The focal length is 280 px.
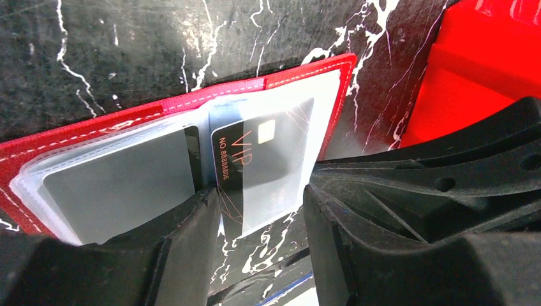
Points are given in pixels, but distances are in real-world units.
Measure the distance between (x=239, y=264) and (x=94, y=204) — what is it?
0.15 meters

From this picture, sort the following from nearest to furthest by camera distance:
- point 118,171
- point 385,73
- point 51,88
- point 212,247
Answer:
1. point 51,88
2. point 118,171
3. point 212,247
4. point 385,73

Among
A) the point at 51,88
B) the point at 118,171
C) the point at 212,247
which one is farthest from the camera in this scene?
the point at 212,247

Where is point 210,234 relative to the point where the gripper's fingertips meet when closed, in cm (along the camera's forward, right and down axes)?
(-2.5, -2.2, 1.8)

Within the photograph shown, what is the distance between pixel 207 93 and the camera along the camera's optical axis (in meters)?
0.11

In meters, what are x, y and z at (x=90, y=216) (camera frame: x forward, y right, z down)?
(0.106, -0.068, 0.024)

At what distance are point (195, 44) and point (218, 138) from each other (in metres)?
0.04

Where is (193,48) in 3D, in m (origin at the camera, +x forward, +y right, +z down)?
(0.098, -0.026, -0.038)

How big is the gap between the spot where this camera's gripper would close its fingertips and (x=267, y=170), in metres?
0.01

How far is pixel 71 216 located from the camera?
10.2 cm

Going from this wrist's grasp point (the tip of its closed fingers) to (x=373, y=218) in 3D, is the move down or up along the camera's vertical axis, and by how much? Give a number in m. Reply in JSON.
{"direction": "down", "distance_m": 0.024}

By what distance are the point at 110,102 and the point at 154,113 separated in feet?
0.05

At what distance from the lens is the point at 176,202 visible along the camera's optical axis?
12.9 centimetres

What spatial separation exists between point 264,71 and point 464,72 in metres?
0.14

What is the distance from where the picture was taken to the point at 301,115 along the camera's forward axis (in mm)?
142

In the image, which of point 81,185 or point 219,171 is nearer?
point 81,185

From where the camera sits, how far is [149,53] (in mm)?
90

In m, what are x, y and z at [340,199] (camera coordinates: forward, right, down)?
(0.184, 0.050, 0.029)

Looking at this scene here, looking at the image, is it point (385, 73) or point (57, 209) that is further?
point (385, 73)

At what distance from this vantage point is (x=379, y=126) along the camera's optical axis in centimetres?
22.2

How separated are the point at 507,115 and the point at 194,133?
0.15 meters

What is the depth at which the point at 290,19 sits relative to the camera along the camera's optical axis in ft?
0.37

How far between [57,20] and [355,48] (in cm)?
13.0

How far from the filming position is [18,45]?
0.234 ft

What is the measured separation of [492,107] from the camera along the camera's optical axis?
0.17m

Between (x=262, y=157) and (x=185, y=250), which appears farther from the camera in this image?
(x=262, y=157)

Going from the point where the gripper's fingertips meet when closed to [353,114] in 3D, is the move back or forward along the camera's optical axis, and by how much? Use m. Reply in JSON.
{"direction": "forward", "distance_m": 0.039}
